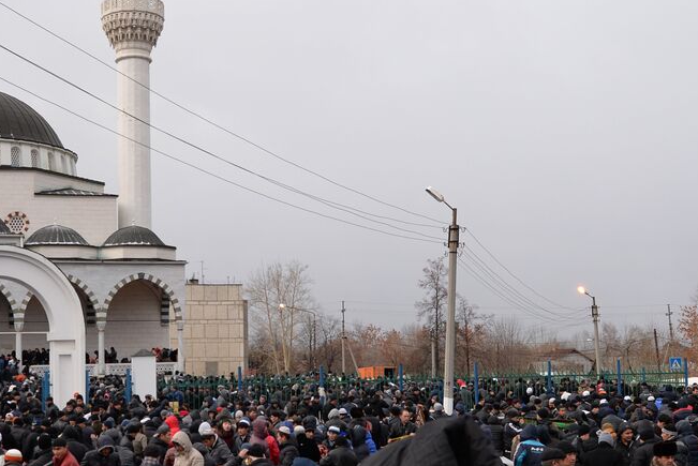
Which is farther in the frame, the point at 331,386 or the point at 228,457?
the point at 331,386

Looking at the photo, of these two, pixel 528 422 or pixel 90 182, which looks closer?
pixel 528 422

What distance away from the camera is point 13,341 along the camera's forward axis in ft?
127

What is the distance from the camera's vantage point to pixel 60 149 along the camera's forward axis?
1847 inches

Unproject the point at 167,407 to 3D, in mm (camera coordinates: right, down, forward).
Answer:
(-2963, 2861, 14854)

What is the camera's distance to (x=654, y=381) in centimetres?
3324

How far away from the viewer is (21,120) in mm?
45398

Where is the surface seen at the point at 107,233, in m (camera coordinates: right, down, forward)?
(-11.48, -0.02, 43.14)

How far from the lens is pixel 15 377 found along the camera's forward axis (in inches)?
986

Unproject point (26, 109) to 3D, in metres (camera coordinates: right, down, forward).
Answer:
(-16.78, -6.46, 46.84)

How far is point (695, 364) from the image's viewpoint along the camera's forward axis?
62364 millimetres

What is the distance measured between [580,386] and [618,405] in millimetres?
8929

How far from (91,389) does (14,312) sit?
44.0ft

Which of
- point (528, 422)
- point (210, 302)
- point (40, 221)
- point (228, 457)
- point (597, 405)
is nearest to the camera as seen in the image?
point (228, 457)

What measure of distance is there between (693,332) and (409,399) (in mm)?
49198

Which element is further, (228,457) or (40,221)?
(40,221)

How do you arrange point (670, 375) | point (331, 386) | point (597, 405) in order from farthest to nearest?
point (670, 375)
point (331, 386)
point (597, 405)

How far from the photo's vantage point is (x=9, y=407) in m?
14.8

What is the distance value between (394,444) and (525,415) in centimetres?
1547

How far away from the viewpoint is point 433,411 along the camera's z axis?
17.5 metres

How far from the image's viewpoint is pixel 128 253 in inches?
1546

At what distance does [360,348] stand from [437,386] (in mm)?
52073

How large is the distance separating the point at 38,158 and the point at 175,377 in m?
20.3
